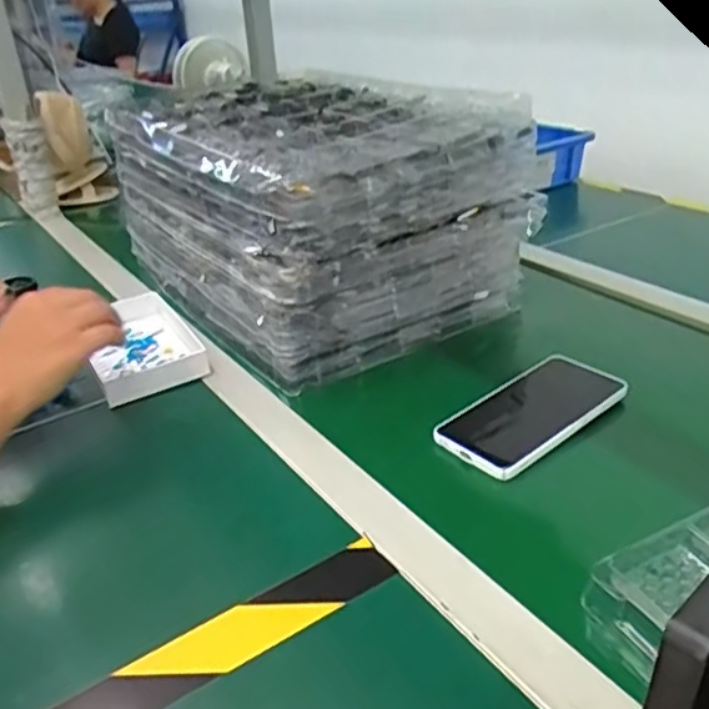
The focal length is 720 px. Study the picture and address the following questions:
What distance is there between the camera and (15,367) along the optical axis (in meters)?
0.539

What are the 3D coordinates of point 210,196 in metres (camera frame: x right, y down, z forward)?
(-0.153, -0.167, 0.762)

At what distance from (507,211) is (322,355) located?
24.5cm

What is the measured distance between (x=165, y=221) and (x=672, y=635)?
0.825 m

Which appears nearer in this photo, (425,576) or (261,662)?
(261,662)

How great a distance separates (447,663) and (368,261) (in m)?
0.372

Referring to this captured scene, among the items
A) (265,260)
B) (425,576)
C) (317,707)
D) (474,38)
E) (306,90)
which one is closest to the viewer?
(317,707)

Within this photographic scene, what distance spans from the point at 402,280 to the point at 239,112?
363 millimetres

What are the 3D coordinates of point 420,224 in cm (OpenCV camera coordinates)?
(6.6, -13.1, 72.3)

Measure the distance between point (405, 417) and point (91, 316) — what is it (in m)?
0.353

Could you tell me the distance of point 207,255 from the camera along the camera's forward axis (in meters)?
0.787

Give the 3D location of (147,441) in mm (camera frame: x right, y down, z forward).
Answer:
(-189, 79, 656)

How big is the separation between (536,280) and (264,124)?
1.192 feet

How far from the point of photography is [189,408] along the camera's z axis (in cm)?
67.0

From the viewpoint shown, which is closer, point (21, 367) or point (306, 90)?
point (21, 367)

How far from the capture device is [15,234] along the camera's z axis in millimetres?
1213

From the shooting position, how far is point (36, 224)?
120.4 centimetres

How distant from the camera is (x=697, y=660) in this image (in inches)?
6.25

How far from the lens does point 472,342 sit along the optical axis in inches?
31.05

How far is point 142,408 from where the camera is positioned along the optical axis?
0.666 meters

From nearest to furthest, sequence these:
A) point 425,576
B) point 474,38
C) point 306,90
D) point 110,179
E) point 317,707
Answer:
point 317,707 < point 425,576 < point 306,90 < point 110,179 < point 474,38

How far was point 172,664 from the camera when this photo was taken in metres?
0.403

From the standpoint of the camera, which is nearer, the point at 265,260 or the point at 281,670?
the point at 281,670
